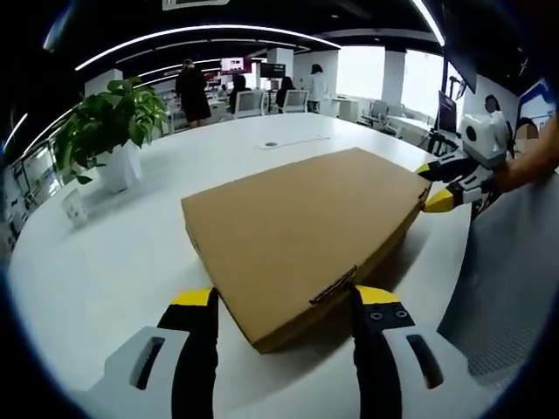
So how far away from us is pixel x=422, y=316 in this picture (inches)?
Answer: Around 6 in.
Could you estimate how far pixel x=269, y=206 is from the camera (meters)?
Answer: Around 0.16 m.
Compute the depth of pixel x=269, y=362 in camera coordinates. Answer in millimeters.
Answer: Around 129 mm.
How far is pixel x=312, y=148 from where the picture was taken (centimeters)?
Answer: Around 56 cm.
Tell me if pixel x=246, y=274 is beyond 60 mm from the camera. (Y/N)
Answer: Y.
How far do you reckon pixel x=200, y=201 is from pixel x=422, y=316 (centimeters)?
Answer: Around 29 cm.
